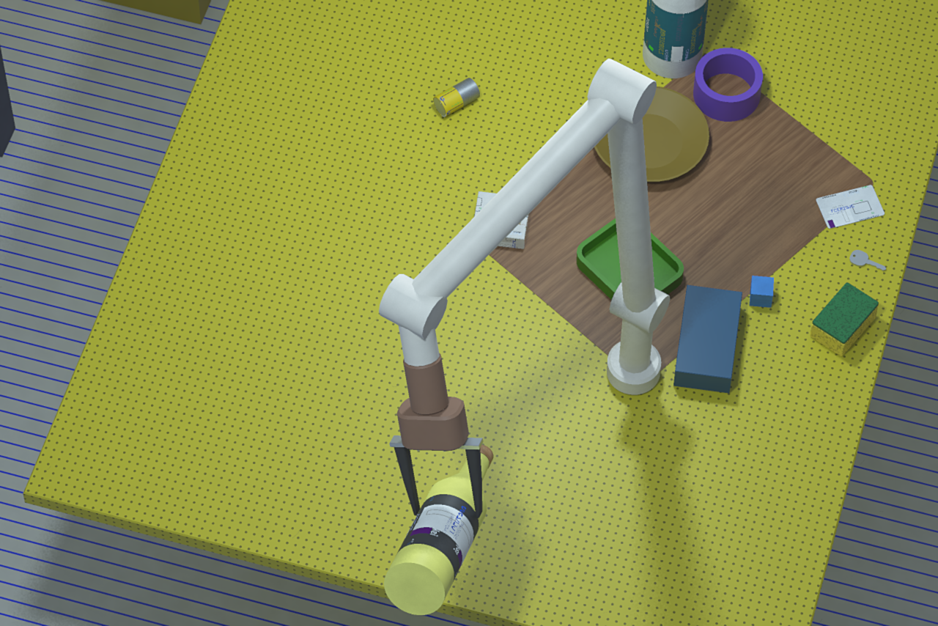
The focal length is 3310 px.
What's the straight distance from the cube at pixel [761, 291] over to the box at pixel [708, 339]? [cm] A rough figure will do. 12
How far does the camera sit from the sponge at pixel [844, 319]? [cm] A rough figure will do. 459
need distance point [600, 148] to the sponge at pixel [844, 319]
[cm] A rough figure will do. 45
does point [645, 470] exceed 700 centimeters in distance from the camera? No.
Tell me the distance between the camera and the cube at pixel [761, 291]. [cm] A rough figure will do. 462
